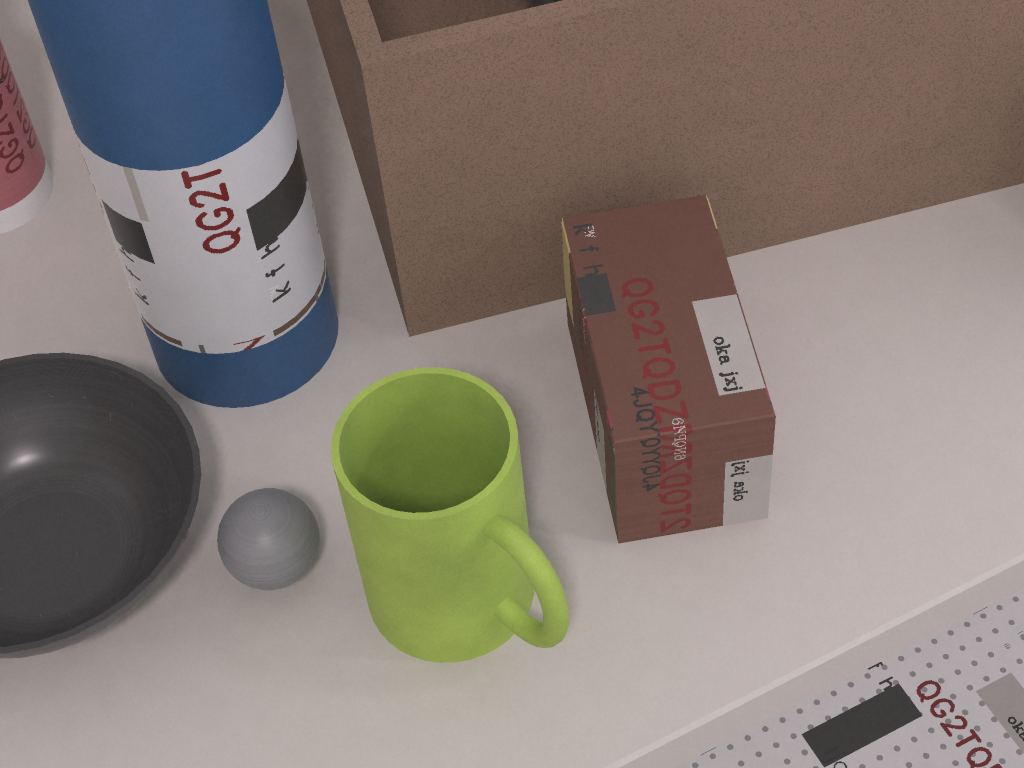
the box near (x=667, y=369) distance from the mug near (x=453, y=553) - 12.3 cm
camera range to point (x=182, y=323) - 79.6 cm
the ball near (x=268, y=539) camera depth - 74.8 cm
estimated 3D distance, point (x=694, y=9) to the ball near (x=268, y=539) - 27.8 cm
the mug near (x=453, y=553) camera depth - 68.8 cm
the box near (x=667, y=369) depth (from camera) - 74.3 cm
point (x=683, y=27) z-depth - 75.5 cm
